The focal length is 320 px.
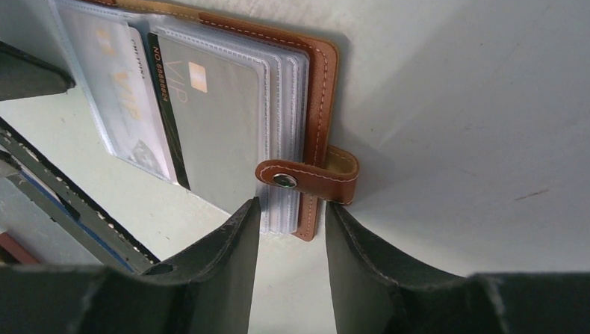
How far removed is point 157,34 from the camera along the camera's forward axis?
122 millimetres

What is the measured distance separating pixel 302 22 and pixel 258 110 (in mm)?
34

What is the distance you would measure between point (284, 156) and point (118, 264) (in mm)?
336

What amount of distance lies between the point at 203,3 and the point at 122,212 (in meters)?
0.225

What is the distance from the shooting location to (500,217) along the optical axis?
11.3 centimetres

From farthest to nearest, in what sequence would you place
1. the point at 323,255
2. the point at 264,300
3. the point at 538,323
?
the point at 264,300
the point at 323,255
the point at 538,323

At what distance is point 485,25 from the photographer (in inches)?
3.32

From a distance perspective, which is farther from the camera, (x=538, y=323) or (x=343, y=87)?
(x=343, y=87)

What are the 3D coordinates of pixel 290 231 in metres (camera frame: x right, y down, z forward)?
(-0.002, 0.031, 0.156)

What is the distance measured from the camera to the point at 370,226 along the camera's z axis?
0.483ft

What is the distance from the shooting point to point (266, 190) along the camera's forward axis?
0.143 metres

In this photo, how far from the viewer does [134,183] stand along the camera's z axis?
240 mm

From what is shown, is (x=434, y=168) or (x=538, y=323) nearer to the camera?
(x=538, y=323)

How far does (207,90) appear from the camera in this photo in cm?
12.4

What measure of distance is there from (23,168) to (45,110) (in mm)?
155

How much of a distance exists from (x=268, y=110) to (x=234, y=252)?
0.171 ft

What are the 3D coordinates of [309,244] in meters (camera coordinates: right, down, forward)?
(0.008, 0.043, 0.178)

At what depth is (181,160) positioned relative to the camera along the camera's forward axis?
0.533 ft

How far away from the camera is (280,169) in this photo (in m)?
0.120

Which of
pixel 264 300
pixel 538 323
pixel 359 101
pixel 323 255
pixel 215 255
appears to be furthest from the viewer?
pixel 264 300

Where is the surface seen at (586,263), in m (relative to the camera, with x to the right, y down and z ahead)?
(0.099, 0.033, 0.108)

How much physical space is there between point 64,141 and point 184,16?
0.197 meters

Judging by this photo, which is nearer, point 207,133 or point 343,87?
point 343,87
